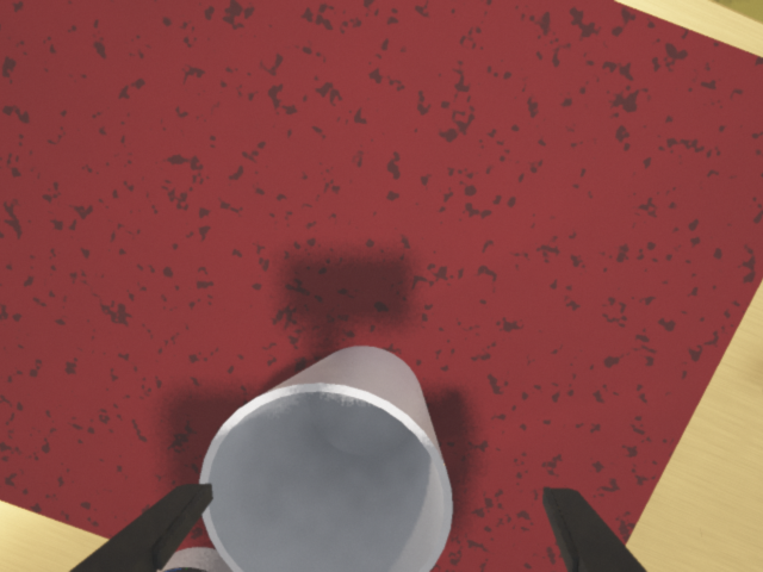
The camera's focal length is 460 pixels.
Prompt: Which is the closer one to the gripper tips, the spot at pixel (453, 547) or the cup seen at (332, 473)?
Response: the cup seen at (332, 473)

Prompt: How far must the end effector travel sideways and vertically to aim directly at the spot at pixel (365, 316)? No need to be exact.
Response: 2 cm to the left, 1 cm up

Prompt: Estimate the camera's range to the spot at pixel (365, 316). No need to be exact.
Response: 24 cm

